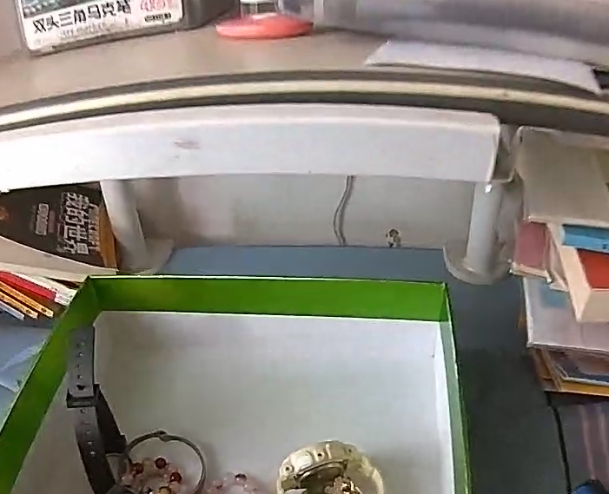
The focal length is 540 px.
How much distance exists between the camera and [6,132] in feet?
0.751

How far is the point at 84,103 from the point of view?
0.222m

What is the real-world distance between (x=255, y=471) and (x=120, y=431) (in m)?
0.107

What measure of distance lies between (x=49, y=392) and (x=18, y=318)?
6.42 inches

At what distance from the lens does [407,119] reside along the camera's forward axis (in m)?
0.200

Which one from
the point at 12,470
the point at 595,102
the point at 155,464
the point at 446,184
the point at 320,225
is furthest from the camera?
the point at 320,225

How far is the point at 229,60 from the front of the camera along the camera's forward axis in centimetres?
24.3

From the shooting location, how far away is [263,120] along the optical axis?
0.680 feet

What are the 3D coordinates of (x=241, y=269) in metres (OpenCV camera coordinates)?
(-0.063, 0.022, 0.537)

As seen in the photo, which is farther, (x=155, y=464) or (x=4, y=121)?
(x=155, y=464)

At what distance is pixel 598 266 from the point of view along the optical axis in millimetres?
274

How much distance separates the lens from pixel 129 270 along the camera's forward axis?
1.697ft

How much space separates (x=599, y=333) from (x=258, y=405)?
0.789 ft

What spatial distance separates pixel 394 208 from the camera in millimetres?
553

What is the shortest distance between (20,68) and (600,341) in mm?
423

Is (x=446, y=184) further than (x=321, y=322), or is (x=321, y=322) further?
(x=446, y=184)

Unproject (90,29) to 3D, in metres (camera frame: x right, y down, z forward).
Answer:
(-0.146, -0.153, 0.325)
